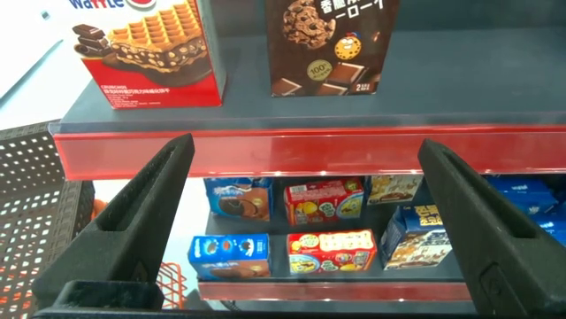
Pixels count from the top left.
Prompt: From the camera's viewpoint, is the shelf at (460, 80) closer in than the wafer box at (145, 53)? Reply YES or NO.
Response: NO

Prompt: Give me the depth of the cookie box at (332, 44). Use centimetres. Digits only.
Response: 20.9

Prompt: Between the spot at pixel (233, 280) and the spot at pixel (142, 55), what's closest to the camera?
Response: spot at pixel (142, 55)

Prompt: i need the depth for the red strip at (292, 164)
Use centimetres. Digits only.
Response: 23.6

